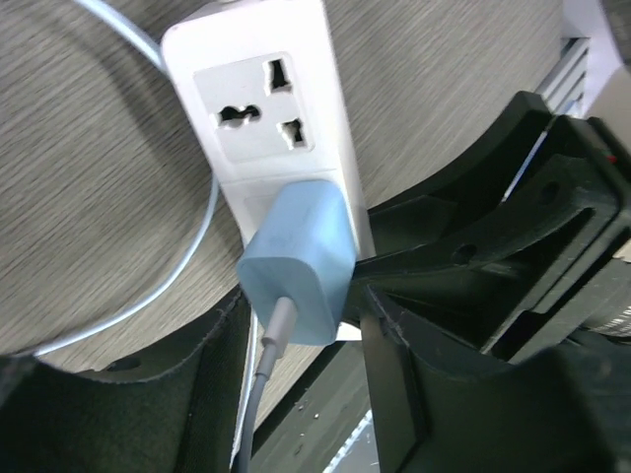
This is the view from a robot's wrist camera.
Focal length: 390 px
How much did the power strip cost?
Can't tell from the photo.
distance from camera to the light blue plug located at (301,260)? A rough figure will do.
About 11 cm from the camera.
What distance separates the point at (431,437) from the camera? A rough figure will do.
Maybe 6 cm.
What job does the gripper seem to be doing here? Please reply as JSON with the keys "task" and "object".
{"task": "plugging in or unplugging", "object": "plug"}
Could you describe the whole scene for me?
A white power strip lies on a grey, wood-grained surface, with a light blue plug sitting against one end of it. Black gripper fingers reach in from the bottom of the view, and more black machinery is at the right. A pale cable curves across the surface on the left.
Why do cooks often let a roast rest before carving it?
Resting helps the meat hold on to more of its juices when it is sliced.
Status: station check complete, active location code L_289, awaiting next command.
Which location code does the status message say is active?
The active location code is L_289.
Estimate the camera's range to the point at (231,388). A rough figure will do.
Around 9 cm.
